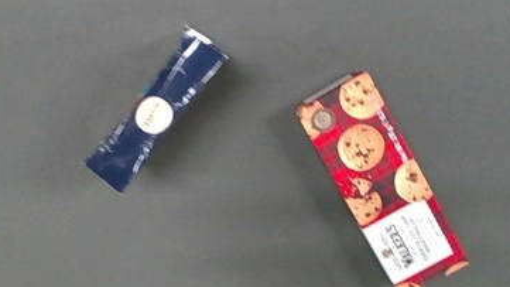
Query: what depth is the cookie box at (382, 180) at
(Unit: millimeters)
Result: Roughly 521 mm.
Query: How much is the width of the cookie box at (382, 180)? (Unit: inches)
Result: Probably around 3.1 in.
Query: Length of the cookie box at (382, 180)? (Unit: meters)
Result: Best guess, 0.213 m.
